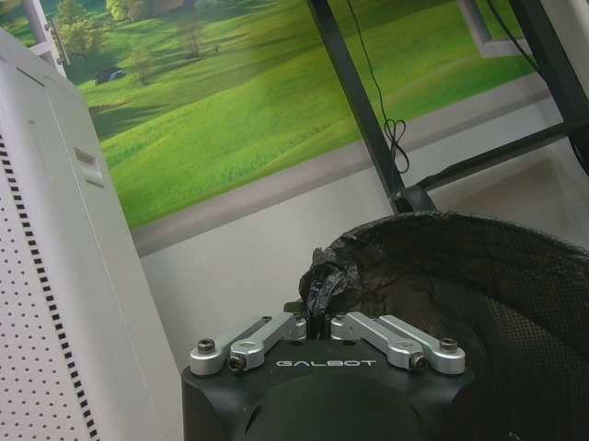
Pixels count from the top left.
depth separation the bin at pixel (443,275) to point (131,248)	47 cm
point (51,288) depth (from camera)	51 cm
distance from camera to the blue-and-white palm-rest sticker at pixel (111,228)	not in frame
